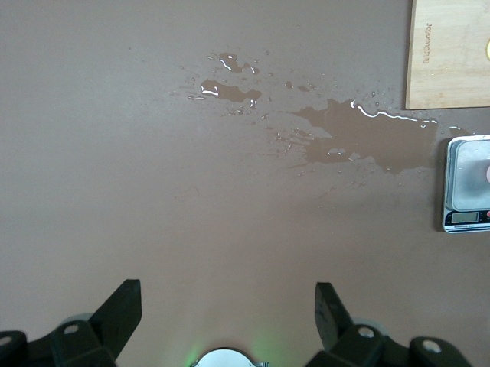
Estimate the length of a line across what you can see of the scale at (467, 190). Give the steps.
Physical size ≈ 20.4 cm
Edges: (466, 136), (466, 232)
Size in pixels = 232 - 136 = 96 px
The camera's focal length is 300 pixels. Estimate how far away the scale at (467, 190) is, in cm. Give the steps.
Depth = focal length * physical size / size in pixels = 300 * 20.4 / 96 = 63.8 cm
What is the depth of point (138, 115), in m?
0.606
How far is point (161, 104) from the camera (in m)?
0.601
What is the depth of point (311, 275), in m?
0.676
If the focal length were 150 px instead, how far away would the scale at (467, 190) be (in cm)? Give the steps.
Depth = focal length * physical size / size in pixels = 150 * 20.4 / 96 = 31.9 cm
